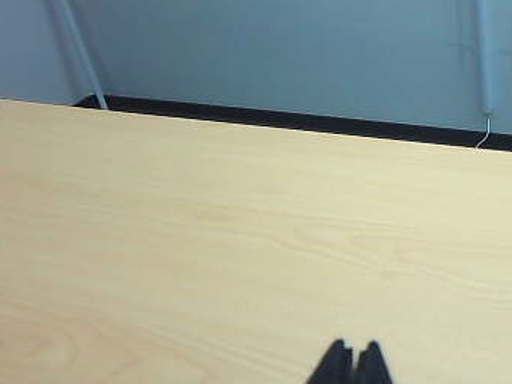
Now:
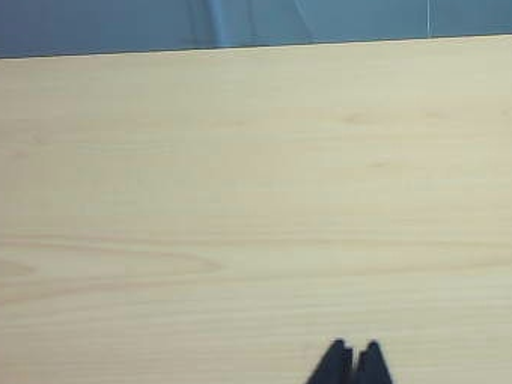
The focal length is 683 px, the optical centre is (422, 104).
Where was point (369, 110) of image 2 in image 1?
out of view
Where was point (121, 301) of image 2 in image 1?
out of view
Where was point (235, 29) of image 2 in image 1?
[499, 40]
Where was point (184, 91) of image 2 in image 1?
[508, 209]
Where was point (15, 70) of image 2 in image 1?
[359, 151]
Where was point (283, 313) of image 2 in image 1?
out of view
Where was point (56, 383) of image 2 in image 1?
out of view
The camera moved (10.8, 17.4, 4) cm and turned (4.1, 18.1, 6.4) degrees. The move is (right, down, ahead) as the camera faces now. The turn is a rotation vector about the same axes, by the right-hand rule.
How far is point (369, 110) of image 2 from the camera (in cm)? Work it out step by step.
Match in image 1: out of view, so can't triangulate
Depth by eye ≈ 60.0 cm
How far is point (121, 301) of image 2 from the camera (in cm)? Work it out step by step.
Match in image 1: out of view, so can't triangulate
Depth by eye ≈ 38.1 cm
